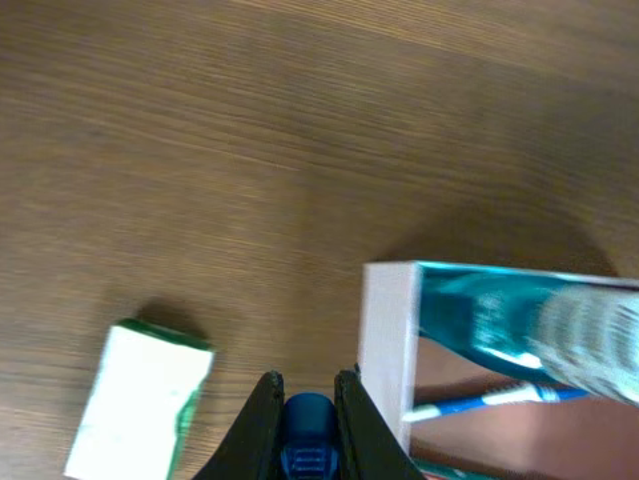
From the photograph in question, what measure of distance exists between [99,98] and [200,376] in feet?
0.61

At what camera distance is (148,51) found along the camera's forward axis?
281mm

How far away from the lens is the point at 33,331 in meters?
0.26

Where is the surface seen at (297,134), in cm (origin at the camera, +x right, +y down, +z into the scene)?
(-1.5, -7.1, 29.0)

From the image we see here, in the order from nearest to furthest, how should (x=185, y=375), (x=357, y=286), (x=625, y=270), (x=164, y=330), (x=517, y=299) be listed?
(x=517, y=299)
(x=185, y=375)
(x=164, y=330)
(x=357, y=286)
(x=625, y=270)

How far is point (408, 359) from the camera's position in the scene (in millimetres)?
194

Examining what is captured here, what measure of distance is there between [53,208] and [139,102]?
86 mm

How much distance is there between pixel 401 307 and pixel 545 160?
182 mm

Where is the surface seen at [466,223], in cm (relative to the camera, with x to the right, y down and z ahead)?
(10.1, -1.1, 29.9)

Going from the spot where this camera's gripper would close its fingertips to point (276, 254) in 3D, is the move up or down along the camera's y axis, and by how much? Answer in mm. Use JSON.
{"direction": "up", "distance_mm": 25}

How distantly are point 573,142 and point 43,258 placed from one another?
368mm

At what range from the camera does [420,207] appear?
0.30m

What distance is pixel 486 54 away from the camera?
0.31m

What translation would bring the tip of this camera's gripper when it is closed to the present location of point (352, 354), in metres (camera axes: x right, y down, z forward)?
(0.023, 0.041, 0.188)

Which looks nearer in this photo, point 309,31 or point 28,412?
point 28,412

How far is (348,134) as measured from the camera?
0.29 meters

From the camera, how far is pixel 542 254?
0.30 meters

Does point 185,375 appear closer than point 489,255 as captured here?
Yes

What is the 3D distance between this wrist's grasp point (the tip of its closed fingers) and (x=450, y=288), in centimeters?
10.0

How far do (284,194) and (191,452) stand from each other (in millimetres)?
173

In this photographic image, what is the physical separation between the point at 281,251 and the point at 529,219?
175 millimetres

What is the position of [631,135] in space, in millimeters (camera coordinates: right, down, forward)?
(231, -77, 320)

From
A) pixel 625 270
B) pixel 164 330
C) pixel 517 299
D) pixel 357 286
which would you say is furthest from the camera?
pixel 625 270

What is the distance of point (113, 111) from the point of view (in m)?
0.28

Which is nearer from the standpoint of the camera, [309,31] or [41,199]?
[41,199]

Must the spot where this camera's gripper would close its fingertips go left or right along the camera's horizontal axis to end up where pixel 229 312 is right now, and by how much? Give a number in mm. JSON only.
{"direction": "left", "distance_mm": 55}

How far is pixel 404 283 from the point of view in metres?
0.21
